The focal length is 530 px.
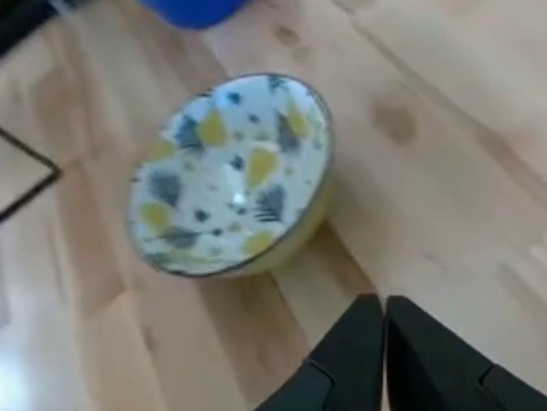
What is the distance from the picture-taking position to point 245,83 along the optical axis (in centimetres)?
30.2

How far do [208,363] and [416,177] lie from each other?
152 mm

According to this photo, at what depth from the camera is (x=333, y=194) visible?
301mm

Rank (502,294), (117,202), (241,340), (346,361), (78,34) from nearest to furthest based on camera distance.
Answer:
(346,361), (502,294), (241,340), (117,202), (78,34)

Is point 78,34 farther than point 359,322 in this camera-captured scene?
Yes

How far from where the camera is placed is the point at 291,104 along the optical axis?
0.960 feet

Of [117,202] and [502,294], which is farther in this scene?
[117,202]

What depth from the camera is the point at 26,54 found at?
577 millimetres

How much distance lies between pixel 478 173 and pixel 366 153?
0.07 m

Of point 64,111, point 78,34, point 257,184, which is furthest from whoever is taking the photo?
point 78,34

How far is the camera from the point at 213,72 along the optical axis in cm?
41.1

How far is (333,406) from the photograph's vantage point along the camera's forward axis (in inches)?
2.36

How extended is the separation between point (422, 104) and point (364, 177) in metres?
0.06

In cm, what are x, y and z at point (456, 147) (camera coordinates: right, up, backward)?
(9.9, 3.2, -27.5)

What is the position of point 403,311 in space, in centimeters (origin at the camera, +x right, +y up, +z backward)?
(2.4, -1.9, -9.3)

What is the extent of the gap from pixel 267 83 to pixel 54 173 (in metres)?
0.23

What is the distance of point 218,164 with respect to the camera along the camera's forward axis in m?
0.33

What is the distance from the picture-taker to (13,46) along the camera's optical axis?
599 millimetres

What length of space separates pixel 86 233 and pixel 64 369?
0.10 metres

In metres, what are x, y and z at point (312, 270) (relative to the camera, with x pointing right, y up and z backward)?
(0.022, -0.035, -0.284)

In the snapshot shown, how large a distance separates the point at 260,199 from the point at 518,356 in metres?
0.17

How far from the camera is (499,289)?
229 millimetres

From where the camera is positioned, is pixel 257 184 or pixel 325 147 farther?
pixel 257 184
